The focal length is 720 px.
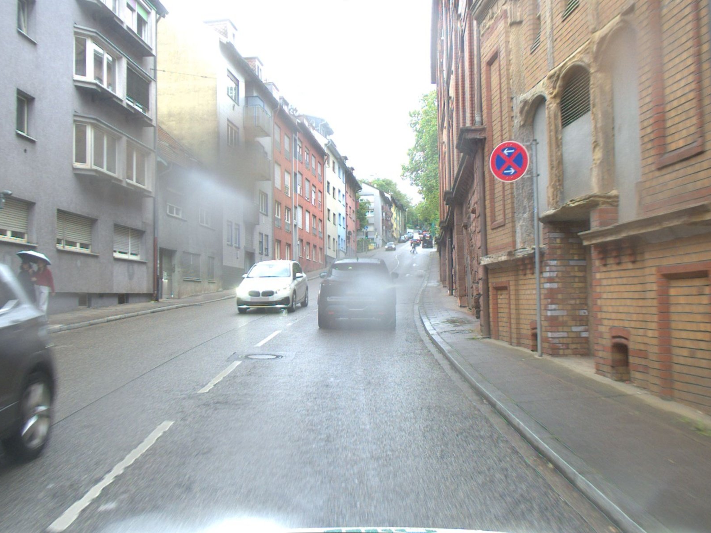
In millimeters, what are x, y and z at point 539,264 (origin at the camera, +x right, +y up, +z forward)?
(2843, 21, 11142)

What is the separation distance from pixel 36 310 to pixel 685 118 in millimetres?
6138

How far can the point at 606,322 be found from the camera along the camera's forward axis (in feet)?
29.1

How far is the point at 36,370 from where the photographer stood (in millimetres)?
5352

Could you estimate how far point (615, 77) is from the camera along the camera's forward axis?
913 cm

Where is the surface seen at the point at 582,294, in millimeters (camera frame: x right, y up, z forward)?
(3338, -394, 10601)

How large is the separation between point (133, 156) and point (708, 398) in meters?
25.2

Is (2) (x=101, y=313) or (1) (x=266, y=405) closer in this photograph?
(1) (x=266, y=405)

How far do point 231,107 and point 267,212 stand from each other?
33.7 feet

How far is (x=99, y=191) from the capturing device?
2462cm

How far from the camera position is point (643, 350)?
8004 mm

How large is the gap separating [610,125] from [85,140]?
2099cm

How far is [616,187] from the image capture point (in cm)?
904

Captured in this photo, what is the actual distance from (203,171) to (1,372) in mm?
32426

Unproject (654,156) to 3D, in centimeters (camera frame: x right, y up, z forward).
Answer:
(312, 109, 754)

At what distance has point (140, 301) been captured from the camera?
28077 millimetres

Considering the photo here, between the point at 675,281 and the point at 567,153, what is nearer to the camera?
the point at 675,281

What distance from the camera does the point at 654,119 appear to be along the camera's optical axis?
7.53 m

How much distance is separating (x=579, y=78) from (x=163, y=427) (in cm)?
727

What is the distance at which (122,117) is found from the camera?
26390 millimetres

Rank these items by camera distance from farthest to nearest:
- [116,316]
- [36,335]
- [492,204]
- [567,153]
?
1. [116,316]
2. [492,204]
3. [567,153]
4. [36,335]

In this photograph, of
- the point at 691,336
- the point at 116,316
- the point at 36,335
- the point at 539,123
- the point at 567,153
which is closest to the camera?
the point at 36,335

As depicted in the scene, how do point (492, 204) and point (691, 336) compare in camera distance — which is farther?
point (492, 204)
